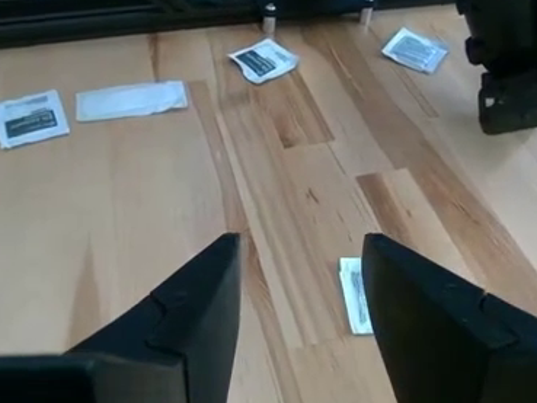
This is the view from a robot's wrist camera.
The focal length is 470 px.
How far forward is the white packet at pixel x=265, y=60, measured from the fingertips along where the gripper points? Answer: The white packet at pixel x=265, y=60 is 0.349 metres ahead.
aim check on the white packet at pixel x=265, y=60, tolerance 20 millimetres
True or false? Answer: True
